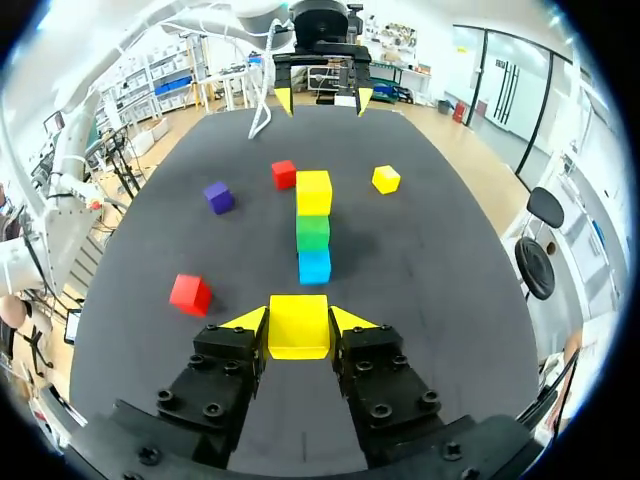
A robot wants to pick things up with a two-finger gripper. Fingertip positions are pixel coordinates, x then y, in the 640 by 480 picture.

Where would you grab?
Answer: [[203, 210], [235, 193]]

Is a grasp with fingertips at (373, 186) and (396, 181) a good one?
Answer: Yes

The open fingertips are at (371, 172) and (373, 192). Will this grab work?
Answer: No

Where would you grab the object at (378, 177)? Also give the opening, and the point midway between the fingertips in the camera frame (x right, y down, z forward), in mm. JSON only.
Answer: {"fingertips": [[360, 182], [405, 182]], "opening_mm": 82, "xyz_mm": [124, -81, 317]}

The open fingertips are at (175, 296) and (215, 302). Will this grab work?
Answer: Yes

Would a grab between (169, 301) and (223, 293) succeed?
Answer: Yes

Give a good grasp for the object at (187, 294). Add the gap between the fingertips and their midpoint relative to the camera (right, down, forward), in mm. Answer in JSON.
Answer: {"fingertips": [[189, 320], [207, 281]], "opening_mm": 49, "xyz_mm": [-113, 71, 193]}

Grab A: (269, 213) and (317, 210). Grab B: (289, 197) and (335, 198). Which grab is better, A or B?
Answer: B

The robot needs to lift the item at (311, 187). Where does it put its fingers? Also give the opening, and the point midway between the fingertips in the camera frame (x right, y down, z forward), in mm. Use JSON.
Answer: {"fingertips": [[289, 219], [336, 217]], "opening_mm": 43, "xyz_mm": [6, -13, 197]}

